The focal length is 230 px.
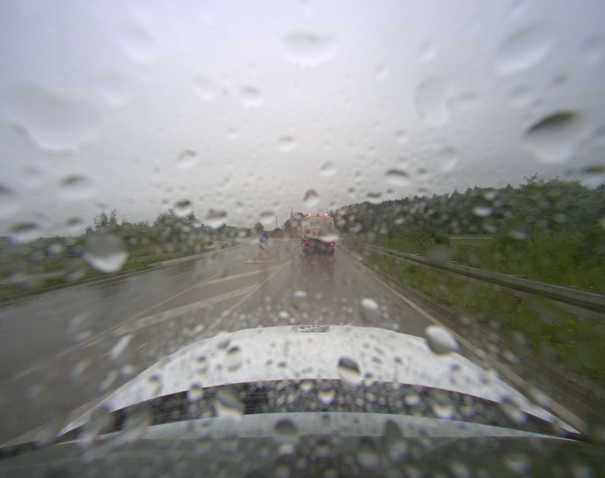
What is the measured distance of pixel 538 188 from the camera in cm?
862

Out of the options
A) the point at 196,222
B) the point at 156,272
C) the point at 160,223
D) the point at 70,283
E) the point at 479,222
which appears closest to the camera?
the point at 70,283

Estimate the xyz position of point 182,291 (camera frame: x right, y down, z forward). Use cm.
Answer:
(-338, 147, 672)

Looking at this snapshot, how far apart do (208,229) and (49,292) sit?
64.1 m

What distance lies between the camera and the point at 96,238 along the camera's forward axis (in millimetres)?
20001

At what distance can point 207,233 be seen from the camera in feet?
225

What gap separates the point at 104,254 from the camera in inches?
638

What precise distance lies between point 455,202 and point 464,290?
7535cm

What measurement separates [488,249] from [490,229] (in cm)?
189

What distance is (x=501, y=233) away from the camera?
29.4 ft

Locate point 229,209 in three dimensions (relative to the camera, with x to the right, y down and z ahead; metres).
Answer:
(-4.21, -1.69, 13.54)

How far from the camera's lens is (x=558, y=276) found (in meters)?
5.40

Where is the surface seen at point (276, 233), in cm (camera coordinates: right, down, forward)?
(-156, -35, 1405)

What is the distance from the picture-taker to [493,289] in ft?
12.6

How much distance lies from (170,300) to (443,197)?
78234mm

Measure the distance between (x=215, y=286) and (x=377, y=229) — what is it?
2955 cm

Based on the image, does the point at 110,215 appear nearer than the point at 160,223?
Yes

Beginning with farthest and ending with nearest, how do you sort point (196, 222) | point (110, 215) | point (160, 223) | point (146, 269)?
point (160, 223) > point (196, 222) > point (110, 215) > point (146, 269)

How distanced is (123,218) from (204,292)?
18.2 m

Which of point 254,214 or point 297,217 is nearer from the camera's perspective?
point 254,214

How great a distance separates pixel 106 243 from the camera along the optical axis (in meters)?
18.0

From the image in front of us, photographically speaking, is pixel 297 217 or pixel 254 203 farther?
pixel 297 217

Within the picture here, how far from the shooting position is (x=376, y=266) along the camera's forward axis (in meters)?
10.2
